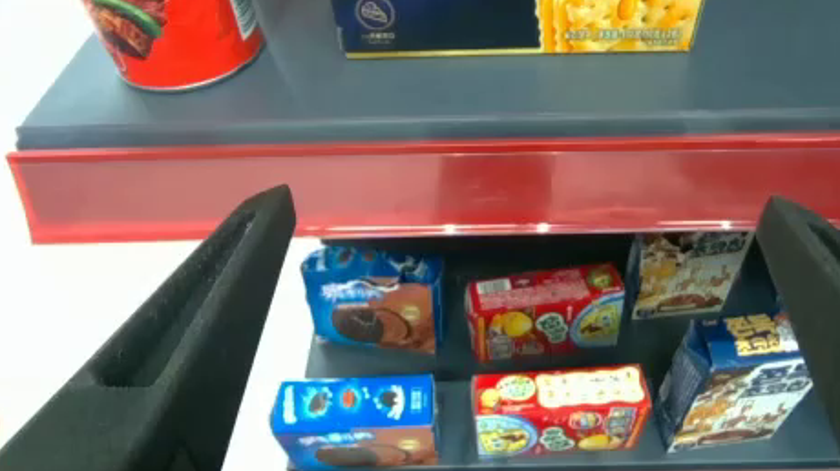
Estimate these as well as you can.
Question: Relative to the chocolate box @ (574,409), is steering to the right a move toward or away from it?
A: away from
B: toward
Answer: B

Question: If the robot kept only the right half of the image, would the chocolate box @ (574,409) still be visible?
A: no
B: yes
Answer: B

